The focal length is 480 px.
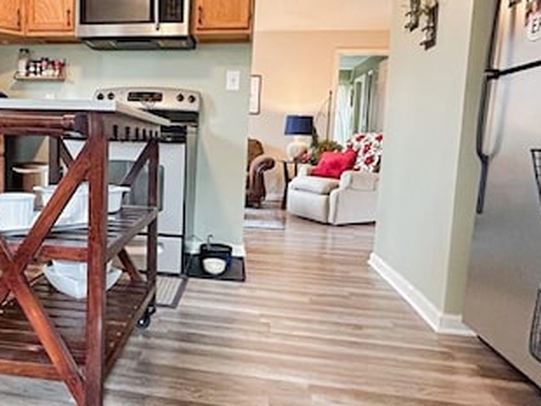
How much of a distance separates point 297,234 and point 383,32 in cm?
370

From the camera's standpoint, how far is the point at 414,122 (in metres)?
3.04

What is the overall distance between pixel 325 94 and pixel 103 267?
6.19m

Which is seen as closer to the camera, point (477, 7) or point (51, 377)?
point (51, 377)

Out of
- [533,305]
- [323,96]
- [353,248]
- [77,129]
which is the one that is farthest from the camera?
[323,96]

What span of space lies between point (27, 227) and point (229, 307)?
131 cm

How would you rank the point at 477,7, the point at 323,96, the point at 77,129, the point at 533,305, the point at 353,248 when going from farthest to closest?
the point at 323,96, the point at 353,248, the point at 477,7, the point at 533,305, the point at 77,129

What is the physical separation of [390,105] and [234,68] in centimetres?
114

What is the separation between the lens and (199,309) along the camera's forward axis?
93.9 inches

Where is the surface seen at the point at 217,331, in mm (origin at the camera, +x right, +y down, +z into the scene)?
(-253, 565, 2129)

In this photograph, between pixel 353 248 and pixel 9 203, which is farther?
pixel 353 248

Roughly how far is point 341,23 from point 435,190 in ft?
15.2

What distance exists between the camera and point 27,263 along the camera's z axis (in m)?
1.18

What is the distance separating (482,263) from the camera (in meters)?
2.23

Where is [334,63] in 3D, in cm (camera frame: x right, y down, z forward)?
(81, -199, 703)

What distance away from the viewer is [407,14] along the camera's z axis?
10.4 ft

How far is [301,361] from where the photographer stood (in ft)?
6.38

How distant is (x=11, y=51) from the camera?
3.23 m

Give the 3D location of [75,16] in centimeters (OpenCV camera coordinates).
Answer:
(-127, -123, 286)

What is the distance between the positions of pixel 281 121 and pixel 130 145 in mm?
4300

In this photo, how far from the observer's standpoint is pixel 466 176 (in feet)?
7.91

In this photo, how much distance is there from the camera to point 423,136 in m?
2.88

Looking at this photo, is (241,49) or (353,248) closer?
(241,49)
